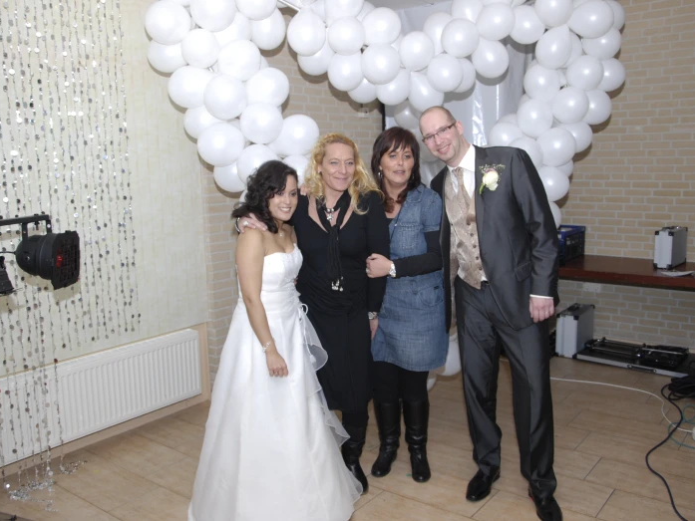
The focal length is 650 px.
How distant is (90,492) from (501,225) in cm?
229

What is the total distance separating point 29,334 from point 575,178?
4.10 metres

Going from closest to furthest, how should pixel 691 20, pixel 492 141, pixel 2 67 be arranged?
pixel 2 67 → pixel 492 141 → pixel 691 20

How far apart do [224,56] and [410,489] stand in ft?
7.20

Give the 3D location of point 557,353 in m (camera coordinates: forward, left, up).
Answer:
(5.14, -1.67, -0.74)

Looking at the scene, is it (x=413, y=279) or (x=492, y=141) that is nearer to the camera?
(x=413, y=279)

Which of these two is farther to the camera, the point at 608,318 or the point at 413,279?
the point at 608,318

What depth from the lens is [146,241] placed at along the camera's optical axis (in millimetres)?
3783

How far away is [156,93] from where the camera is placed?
3.75m

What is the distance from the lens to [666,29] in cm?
473

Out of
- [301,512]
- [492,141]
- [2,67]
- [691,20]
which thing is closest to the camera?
[301,512]

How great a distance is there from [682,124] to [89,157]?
4.08 meters

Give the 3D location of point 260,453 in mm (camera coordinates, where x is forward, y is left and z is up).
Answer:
(2510, 336, -750)

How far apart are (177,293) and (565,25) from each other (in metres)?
2.71

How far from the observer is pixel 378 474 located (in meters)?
3.15

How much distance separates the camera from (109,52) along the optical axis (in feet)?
11.4

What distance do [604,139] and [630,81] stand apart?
1.53 feet

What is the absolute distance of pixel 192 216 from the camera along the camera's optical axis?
4025 millimetres

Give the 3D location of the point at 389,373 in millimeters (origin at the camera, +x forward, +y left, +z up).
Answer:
(3029, -196, -527)

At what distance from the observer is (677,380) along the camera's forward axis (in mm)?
4340

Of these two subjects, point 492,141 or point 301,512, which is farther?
point 492,141

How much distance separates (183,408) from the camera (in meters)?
4.16

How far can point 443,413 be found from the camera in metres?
4.01
